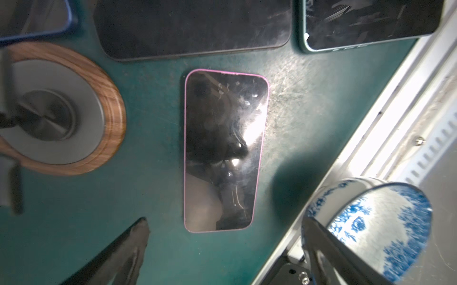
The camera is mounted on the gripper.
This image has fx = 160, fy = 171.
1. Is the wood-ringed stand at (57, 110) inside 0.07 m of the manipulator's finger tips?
nope
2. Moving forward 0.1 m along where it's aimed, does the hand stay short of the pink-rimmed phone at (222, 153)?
nope
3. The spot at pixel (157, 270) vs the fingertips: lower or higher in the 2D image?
lower
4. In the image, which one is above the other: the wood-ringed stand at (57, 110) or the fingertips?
the wood-ringed stand at (57, 110)
